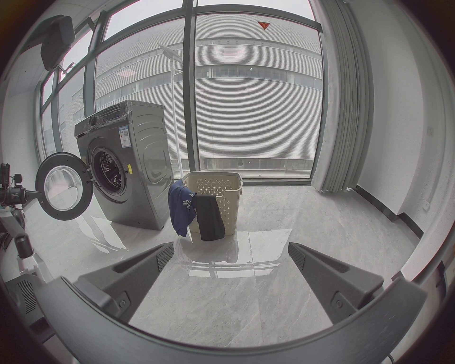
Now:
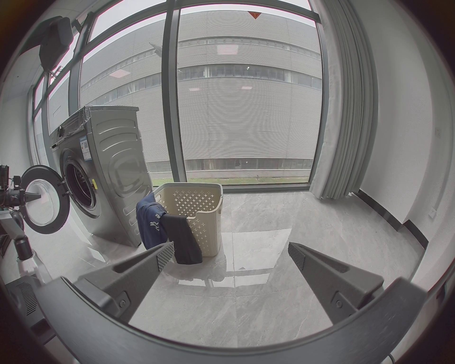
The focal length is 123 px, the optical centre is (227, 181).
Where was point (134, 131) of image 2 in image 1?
[162, 126]
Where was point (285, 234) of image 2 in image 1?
[290, 218]
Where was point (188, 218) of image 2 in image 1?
[216, 196]
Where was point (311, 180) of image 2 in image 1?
[312, 175]
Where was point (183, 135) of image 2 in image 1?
[199, 133]
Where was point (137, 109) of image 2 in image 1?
[164, 107]
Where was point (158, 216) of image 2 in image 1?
[191, 195]
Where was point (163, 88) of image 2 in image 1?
[184, 90]
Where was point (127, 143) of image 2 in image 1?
[156, 137]
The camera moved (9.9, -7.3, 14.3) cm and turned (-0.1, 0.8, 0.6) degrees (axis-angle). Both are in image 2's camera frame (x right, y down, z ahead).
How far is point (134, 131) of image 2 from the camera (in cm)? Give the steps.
Match in image 1: (162, 126)
Lens distortion: too large to triangulate
Depth ≈ 62.7 cm
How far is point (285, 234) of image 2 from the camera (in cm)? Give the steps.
Match in image 1: (290, 218)
Lens distortion: too large to triangulate
Depth ≈ 75.6 cm
